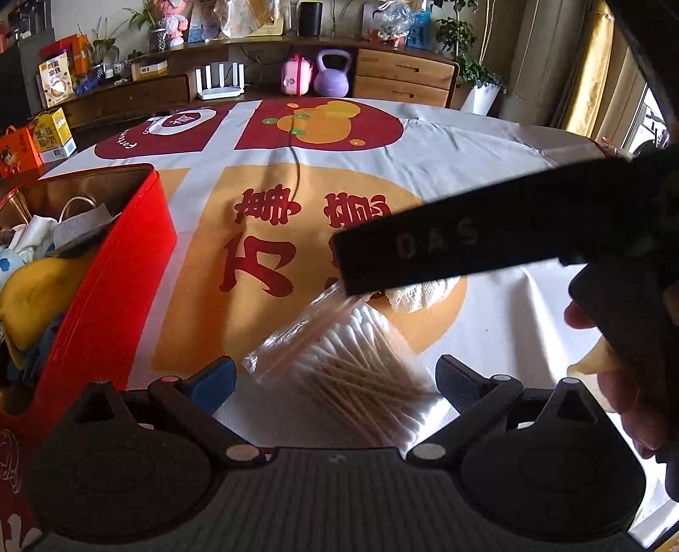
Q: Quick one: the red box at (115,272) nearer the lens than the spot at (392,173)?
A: Yes.
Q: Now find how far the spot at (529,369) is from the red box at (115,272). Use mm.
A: Roughly 252 millimeters in a straight line.
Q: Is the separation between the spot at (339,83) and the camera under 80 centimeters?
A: No.
